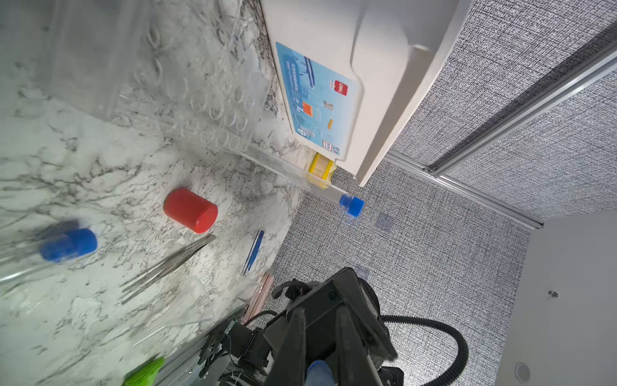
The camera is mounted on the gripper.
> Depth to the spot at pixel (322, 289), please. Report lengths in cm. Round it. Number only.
20
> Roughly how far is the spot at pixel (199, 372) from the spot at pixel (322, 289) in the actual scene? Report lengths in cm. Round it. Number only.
51
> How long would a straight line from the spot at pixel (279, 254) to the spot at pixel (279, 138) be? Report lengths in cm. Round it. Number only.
62
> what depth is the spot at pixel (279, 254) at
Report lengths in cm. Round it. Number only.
90
